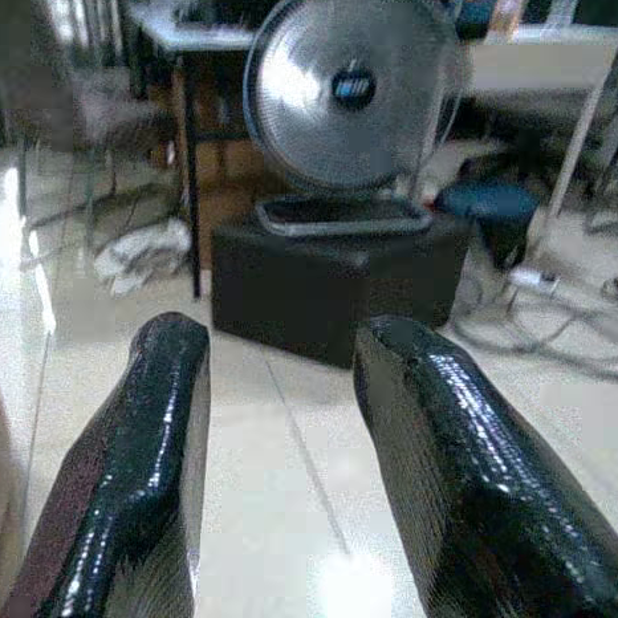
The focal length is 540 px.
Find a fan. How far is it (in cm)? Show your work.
Location: (356, 68)
Opposite edges: (244, 109), (455, 109)
Apparent size = 455 - 244 = 211 px
True size ≈ 44.3 cm
Distance from the camera = focal length × true size / apparent size = 540 × 44.3 / 211 = 113.4 cm
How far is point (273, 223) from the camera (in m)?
1.162
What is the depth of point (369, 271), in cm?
108.2
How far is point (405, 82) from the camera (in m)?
1.077
